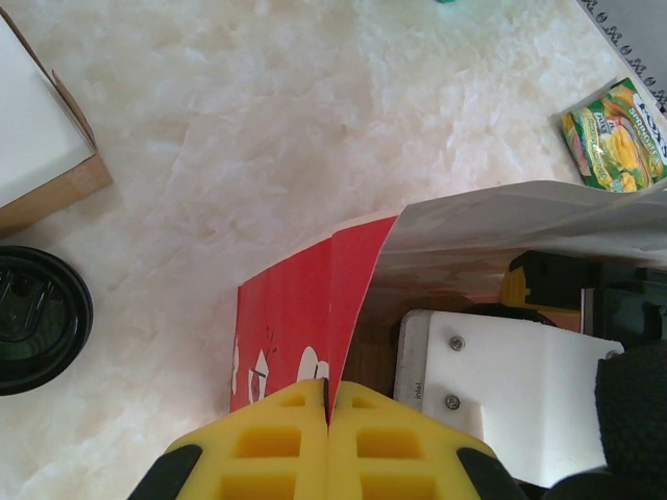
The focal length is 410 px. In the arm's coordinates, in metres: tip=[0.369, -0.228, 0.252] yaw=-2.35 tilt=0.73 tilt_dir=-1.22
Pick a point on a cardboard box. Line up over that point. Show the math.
Cardboard box: at (36, 141)
Spot straight below the gripper: (219, 353)
Error right in the picture ≈ -0.124 m
Error up in the picture ≈ 0.131 m
Picture right, in the arm's axes = (cos(yaw), sin(yaw)) = (cos(-2.35), sin(-2.35)) = (-0.703, -0.711)
Picture up, in the arm's axes = (-sin(yaw), cos(yaw)) = (0.711, -0.703)
Move = error right * picture right + error up * picture up = -0.124 * (-0.703, -0.711) + 0.131 * (0.711, -0.703) = (0.180, -0.004) m
Target = tip + move = (0.369, -0.228) + (0.180, -0.004) = (0.549, -0.232) m
Distance to move = sqrt(0.180^2 + (-0.004)^2) = 0.180 m
Lined up before moving (within 0.02 m)? 0.180 >= 0.02, so no
